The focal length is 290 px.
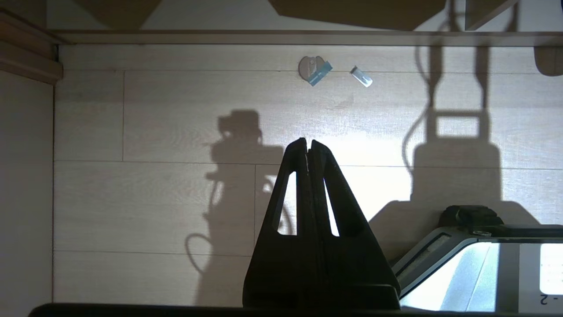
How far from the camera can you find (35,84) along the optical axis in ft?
1.904

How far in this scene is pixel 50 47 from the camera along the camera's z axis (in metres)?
0.598

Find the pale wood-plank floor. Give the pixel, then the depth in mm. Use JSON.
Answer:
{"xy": [132, 197], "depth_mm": 627}

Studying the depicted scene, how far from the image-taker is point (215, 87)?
61.6 centimetres

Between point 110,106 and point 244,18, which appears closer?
point 244,18

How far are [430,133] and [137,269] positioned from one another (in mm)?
703

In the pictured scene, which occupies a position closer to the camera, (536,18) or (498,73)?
(536,18)

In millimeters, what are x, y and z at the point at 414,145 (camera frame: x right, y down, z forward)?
(280, -31, 607)

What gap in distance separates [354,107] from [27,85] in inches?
26.05

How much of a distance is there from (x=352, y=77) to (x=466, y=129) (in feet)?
0.875

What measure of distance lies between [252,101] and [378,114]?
0.883ft

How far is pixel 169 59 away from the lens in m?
0.617

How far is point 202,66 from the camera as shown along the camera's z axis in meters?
0.616

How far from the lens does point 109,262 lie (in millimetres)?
633

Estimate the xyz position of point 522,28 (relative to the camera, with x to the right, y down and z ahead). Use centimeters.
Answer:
(43.9, -24.1, 52.3)

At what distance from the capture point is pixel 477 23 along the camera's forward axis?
49.9 cm

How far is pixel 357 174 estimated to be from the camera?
612 millimetres
